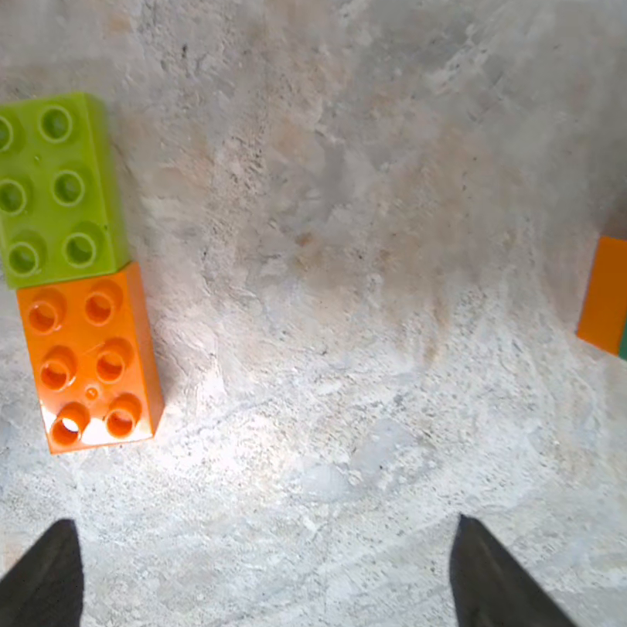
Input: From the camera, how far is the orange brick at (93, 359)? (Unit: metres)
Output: 0.149 metres
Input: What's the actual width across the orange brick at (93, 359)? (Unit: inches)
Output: 1.3 inches
